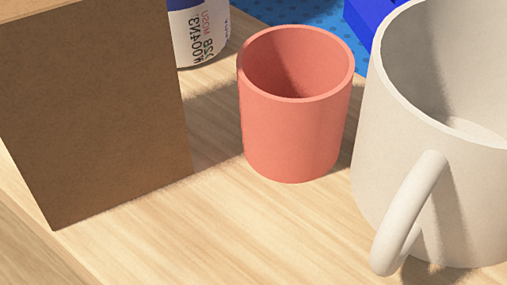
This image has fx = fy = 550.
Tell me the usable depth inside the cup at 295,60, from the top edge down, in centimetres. 5
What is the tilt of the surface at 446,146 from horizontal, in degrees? 90
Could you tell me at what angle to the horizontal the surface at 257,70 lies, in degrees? 89
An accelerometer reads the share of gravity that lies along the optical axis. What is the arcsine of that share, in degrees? 49
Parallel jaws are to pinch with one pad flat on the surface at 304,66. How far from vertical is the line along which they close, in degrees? 89
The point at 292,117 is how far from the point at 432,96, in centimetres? 9
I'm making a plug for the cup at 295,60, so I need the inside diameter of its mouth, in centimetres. 5
